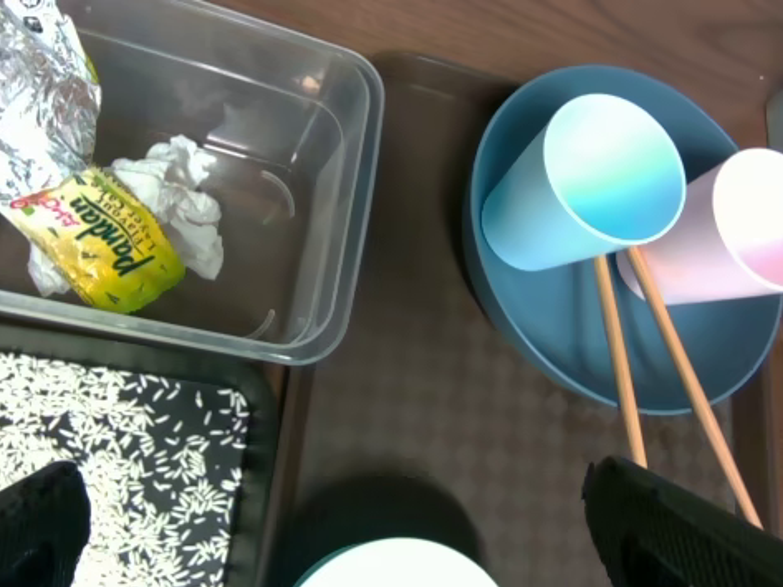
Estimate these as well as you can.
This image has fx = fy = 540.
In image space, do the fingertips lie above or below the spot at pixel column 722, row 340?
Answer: Below
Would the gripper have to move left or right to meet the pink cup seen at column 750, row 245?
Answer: Right
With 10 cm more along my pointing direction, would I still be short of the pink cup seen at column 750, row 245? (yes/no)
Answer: Yes
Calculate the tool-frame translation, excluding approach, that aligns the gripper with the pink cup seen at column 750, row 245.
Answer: 23.4 cm right / 3.2 cm down
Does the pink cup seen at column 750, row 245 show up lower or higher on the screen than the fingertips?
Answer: Higher
